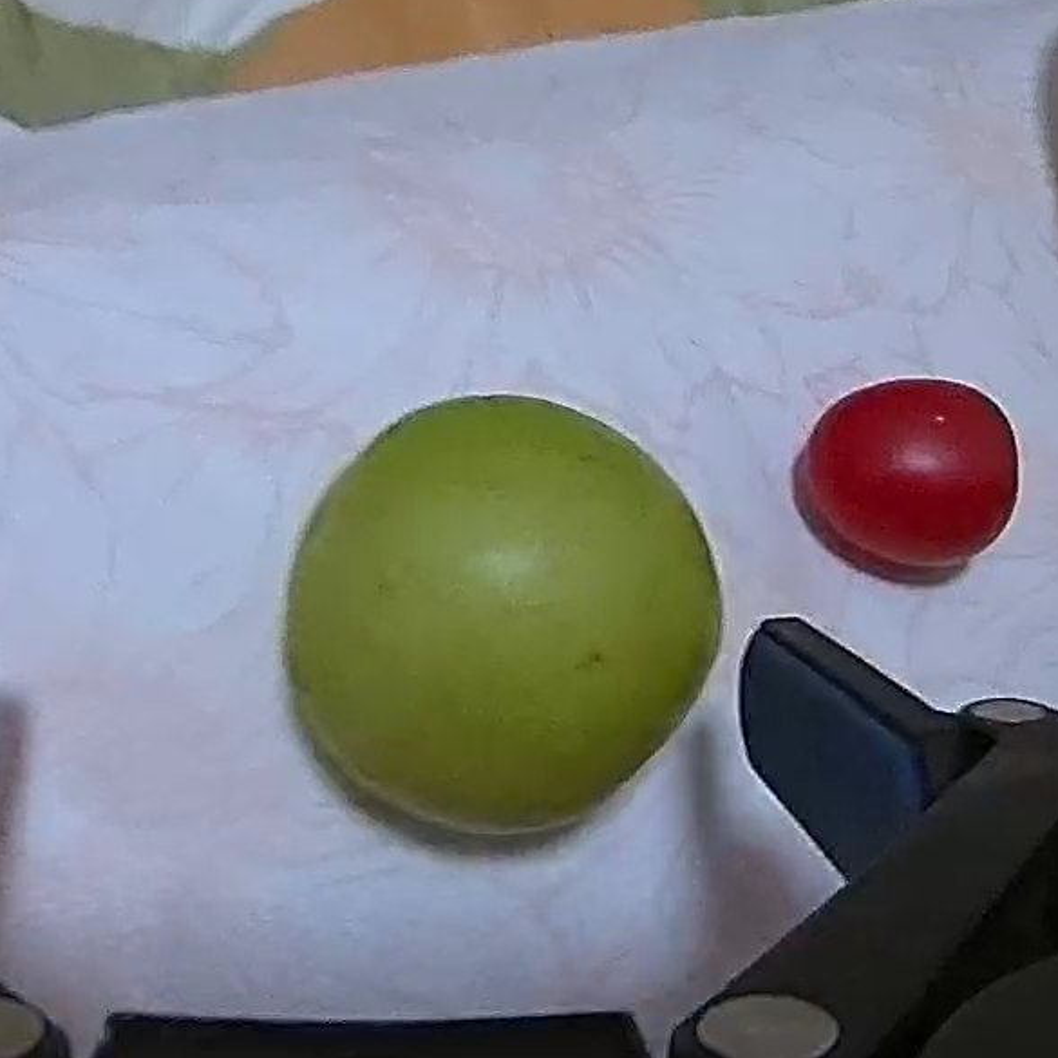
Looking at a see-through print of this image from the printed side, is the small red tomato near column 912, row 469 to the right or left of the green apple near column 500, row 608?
right
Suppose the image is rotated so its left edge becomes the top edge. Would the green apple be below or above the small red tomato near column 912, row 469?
above
